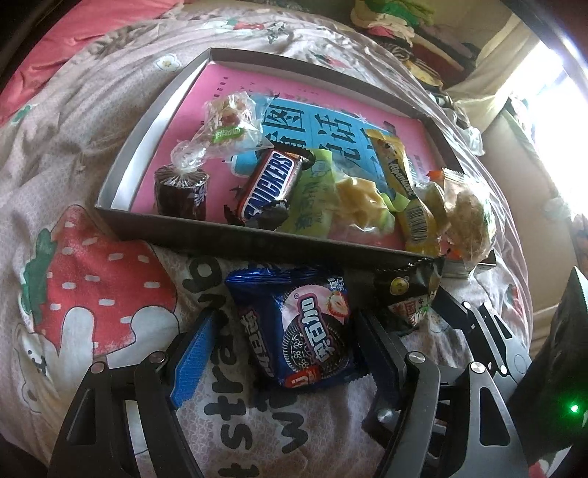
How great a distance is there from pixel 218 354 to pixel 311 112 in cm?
21.5

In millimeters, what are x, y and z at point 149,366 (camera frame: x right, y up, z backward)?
(-52, -42, -64)

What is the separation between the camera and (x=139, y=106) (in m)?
0.130

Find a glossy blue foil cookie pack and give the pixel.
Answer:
(301, 331)

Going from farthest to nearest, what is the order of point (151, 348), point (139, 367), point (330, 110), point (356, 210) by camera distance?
point (330, 110), point (356, 210), point (151, 348), point (139, 367)

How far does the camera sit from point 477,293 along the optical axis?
0.174 metres

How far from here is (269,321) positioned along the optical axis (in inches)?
3.83

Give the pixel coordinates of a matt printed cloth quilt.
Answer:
(92, 279)

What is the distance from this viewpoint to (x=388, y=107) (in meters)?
0.236

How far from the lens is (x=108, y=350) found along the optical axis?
0.078 meters

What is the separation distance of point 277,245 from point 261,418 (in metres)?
0.092

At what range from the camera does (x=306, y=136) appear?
0.568 feet

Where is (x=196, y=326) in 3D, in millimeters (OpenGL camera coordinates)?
(-41, -33, -91)

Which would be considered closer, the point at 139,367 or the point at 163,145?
the point at 139,367

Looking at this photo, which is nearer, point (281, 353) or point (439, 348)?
point (281, 353)

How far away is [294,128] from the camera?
174 mm

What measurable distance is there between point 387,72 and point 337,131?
450mm

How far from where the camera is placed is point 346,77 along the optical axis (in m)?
0.208

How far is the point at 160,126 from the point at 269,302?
0.147 meters
